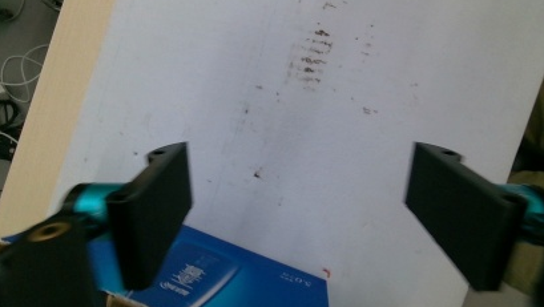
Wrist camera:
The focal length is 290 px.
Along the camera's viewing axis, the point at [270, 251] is 33.1 centimeters out.
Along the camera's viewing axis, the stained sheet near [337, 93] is 32.7 centimeters out.
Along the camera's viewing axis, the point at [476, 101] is 30.8 centimeters out.
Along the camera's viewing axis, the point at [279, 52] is 33.7 centimeters out.
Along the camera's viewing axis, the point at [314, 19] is 33.3 centimeters out.
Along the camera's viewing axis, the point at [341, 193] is 32.4 centimeters out.
